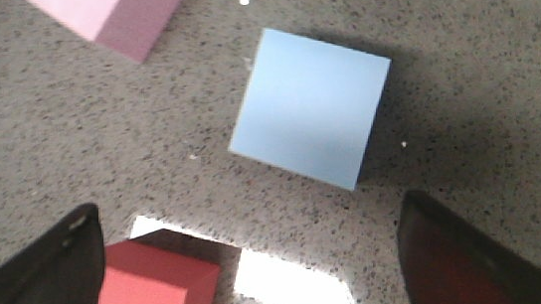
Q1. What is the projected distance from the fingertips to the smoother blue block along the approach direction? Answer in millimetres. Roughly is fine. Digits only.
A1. 107

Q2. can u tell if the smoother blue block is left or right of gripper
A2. right

